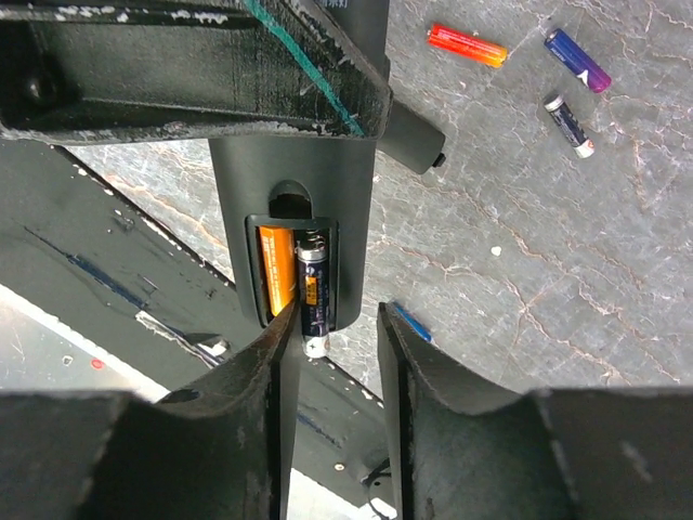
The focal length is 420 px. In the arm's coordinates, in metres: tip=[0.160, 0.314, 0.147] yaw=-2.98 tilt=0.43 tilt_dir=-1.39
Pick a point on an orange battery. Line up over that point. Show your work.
Orange battery: at (277, 238)
Going straight down, the gripper lands at: (338, 312)
Error right in the picture ≈ -0.018 m
Error up in the picture ≈ 0.032 m
Picture right, in the arm's axes = (cos(yaw), sin(yaw)) = (cos(-2.98), sin(-2.98)) = (-0.987, -0.161)
Picture up, in the arm's axes = (-sin(yaw), cos(yaw)) = (0.161, -0.987)
Move = error right · picture right + error up · picture up = -0.018 · (-0.987, -0.161) + 0.032 · (0.161, -0.987) = (0.023, -0.029) m
Goal = tip + move = (0.160, 0.314) + (0.023, -0.029) = (0.183, 0.285) m
Length of the move = √(0.023² + (-0.029)²) = 0.037 m
Lined up before moving (within 0.02 m)? 0.037 ≥ 0.02, so no
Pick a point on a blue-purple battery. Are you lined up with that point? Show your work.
Blue-purple battery: at (559, 42)
Going straight down, the gripper lands at: (338, 312)
Error right in the picture ≈ 0.117 m
Error up in the picture ≈ 0.087 m
Picture right, in the arm's axes = (cos(yaw), sin(yaw)) = (cos(-2.98), sin(-2.98)) = (-0.987, -0.161)
Picture up, in the arm's axes = (-sin(yaw), cos(yaw)) = (0.161, -0.987)
Move = error right · picture right + error up · picture up = 0.117 · (-0.987, -0.161) + 0.087 · (0.161, -0.987) = (-0.101, -0.105) m
Goal = tip + move = (0.160, 0.314) + (-0.101, -0.105) = (0.059, 0.209) m
Length of the move = √((-0.101)² + (-0.105)²) = 0.146 m
Lined up (within 0.02 m)? 0.146 ≥ 0.02, so no
